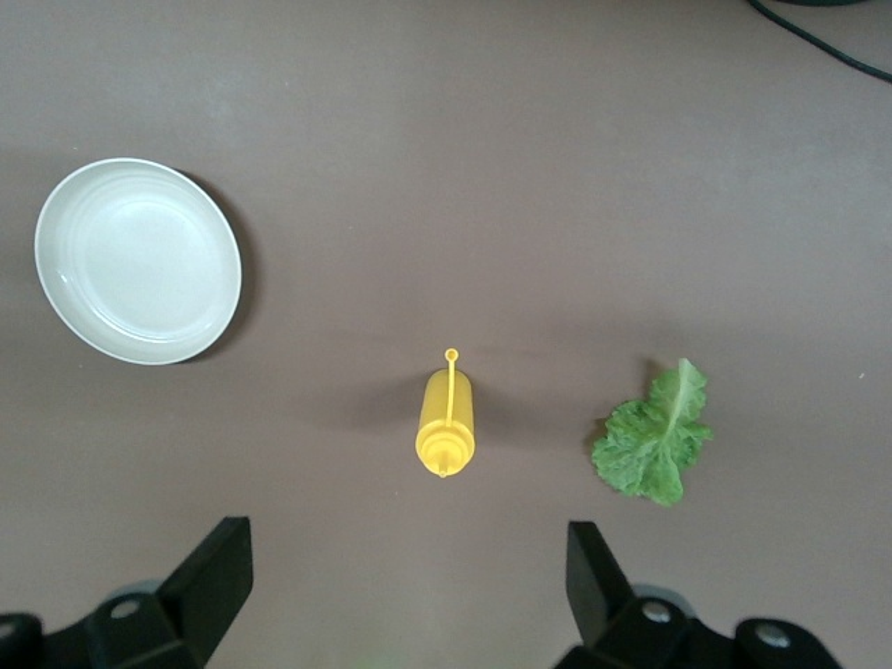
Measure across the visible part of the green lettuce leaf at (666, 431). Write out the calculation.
Actual size ≈ 10.0 cm
Endpoints: (618, 407), (700, 449)
Size in pixels = √((700 - 618)² + (449 - 407)²) = 92 px
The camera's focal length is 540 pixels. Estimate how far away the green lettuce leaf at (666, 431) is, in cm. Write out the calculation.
Distance from the camera = focal length × actual size / size in pixels = 540 × 10.0 / 92 = 58.7 cm
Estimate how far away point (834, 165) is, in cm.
51.0
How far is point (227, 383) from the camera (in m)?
0.573
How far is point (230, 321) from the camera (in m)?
0.556
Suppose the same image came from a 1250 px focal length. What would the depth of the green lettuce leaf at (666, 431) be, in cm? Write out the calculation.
Distance from the camera = focal length × actual size / size in pixels = 1250 × 10.0 / 92 = 135.9 cm
